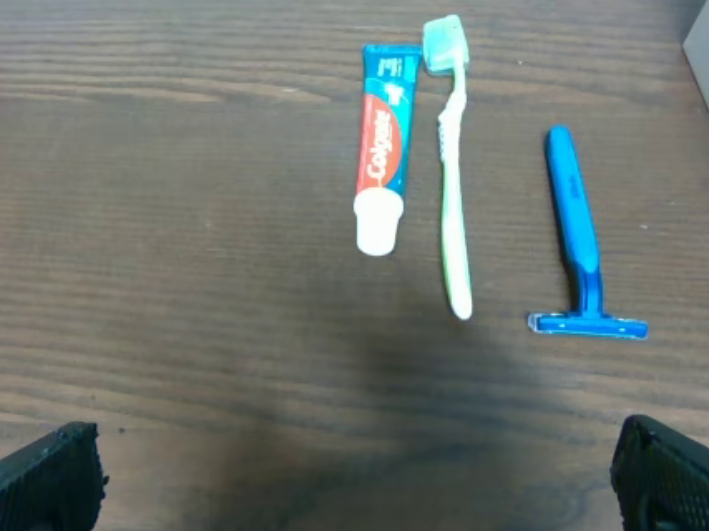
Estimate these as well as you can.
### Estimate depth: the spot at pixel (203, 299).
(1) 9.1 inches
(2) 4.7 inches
(1)

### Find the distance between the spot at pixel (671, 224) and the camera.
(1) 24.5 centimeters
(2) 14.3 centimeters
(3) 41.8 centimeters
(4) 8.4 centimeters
(1)

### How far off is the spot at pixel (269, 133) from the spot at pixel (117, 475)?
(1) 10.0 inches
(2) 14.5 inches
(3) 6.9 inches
(3)

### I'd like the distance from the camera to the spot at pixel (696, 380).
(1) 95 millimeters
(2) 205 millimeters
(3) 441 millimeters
(2)

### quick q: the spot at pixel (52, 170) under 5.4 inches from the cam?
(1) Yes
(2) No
(2)

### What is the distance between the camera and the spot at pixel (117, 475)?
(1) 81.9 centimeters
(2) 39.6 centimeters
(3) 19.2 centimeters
(3)

